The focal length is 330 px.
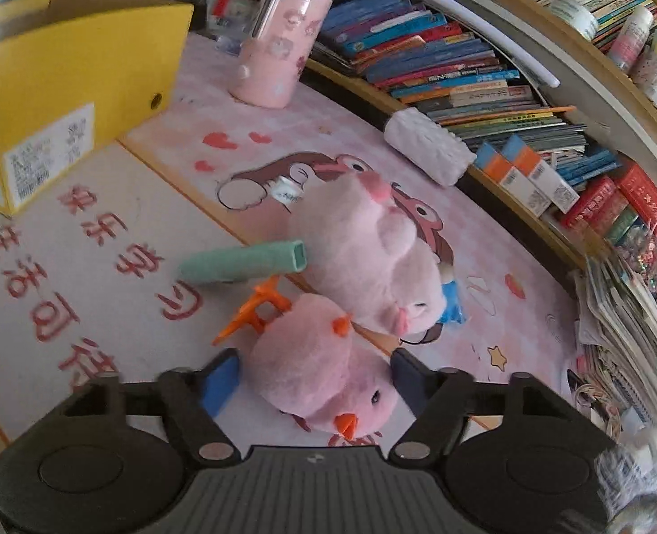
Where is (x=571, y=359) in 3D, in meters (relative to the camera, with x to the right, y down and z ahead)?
(0.292, 0.107, 0.311)

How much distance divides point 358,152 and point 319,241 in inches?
10.48

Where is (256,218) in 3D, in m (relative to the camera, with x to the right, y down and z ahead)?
(-0.052, -0.036, 0.239)

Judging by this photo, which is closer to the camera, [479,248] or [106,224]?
[106,224]

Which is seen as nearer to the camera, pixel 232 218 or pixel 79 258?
pixel 79 258

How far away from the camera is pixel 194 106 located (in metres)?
0.319

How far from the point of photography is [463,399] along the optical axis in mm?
76

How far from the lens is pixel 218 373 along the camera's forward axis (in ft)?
0.345

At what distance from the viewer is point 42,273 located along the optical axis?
0.447 feet

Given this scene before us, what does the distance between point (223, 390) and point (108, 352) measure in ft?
0.243

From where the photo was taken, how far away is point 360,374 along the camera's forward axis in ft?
0.447

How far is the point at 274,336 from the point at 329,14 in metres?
0.636

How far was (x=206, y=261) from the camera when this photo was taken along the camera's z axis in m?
0.162

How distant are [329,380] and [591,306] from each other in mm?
339

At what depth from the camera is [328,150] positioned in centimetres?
36.5

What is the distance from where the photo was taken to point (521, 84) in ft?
1.406

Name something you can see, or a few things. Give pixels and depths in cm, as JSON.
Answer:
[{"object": "pink chick plush", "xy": [321, 376], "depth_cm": 12.9}, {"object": "bigger pink pig plush", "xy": [370, 250], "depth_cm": 17.1}, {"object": "green tube", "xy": [246, 261], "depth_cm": 15.7}]

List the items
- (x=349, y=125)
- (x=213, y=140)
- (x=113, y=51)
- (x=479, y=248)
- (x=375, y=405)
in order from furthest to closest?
(x=349, y=125)
(x=479, y=248)
(x=213, y=140)
(x=113, y=51)
(x=375, y=405)
